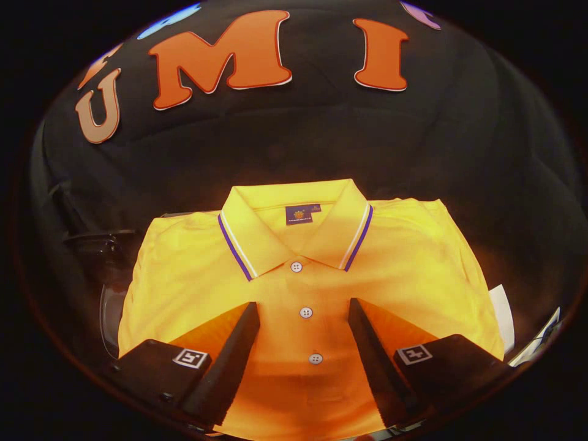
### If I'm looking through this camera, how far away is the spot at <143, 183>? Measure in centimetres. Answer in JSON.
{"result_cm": 56.6}

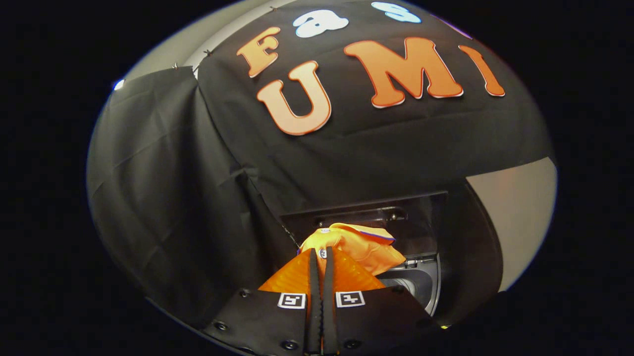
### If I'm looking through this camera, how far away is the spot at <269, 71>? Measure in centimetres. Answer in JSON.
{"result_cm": 51.3}

